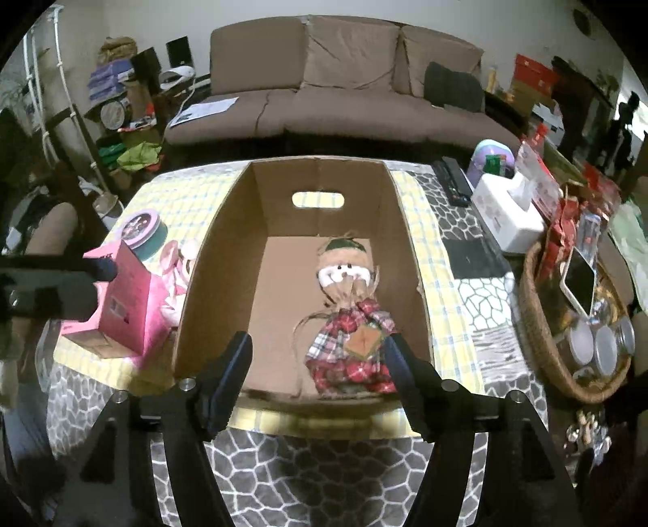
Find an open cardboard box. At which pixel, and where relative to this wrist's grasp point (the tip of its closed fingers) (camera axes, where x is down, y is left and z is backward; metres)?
(227, 243), offset (-0.065, 0.103, -0.136)

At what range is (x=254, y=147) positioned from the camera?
38.62 inches

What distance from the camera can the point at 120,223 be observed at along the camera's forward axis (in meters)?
0.467

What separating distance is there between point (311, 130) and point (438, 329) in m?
0.910

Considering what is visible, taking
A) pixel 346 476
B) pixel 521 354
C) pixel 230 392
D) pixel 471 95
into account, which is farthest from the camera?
pixel 471 95

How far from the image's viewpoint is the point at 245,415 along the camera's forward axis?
0.824ft

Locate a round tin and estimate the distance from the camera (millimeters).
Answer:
[144,233], 377 millimeters

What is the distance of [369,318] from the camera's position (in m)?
0.268

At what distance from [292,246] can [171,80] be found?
1.286 m

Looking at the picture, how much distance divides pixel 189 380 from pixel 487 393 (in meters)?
0.351

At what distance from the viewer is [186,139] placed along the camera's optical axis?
0.908 m

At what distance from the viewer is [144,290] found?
1.090ft

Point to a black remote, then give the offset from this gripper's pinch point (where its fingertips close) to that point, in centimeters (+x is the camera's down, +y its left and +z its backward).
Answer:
(452,181), offset (-24.9, -32.0, -38.2)

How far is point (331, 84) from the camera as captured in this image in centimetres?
109.0

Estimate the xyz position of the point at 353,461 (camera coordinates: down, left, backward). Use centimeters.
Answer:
(21.6, -4.0, -21.9)

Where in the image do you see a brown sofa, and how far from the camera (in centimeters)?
(348,93), 102.2 centimeters

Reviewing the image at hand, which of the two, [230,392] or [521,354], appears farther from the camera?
[521,354]

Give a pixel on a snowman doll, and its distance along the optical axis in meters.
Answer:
(348, 308), 0.285 meters

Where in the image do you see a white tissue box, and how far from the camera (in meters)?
(506, 215), 0.355 meters

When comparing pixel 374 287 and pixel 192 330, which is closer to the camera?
pixel 192 330

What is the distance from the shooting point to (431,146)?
93.0 cm

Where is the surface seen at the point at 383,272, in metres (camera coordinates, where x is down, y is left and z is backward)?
(0.003, -0.082, -0.309)

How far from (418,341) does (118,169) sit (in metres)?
1.816
